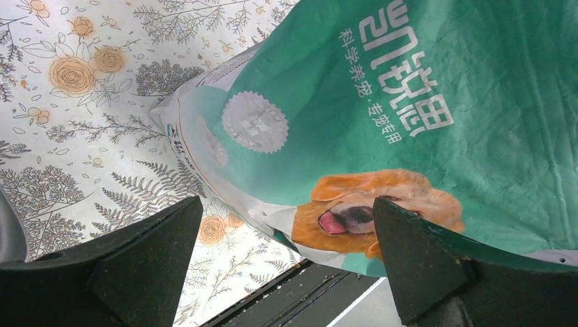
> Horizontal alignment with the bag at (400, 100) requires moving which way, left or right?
Right.
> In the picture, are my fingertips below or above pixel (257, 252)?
Above.
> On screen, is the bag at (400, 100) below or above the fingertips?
Above.
